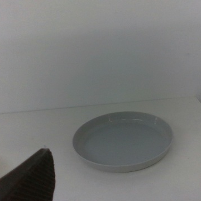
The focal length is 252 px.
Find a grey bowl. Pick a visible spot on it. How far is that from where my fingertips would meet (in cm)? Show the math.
Where the fingertips would meet: pixel (131, 167), depth ≈ 11.9 cm
Grey bowl: pixel (123, 138), depth ≈ 49.3 cm
Ahead = object depth − fingertip depth = 49.3 − 11.9 = 37.4 cm
Right of the fingertips ≈ 0.5 cm
Down from the fingertips ≈ 4.4 cm
Distance = √(ahead² + right² + down²) = √(37.4² + 0.5² + 4.4²) = 37.7 cm
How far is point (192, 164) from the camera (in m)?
0.42
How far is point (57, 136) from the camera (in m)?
0.53
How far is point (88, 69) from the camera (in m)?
0.62
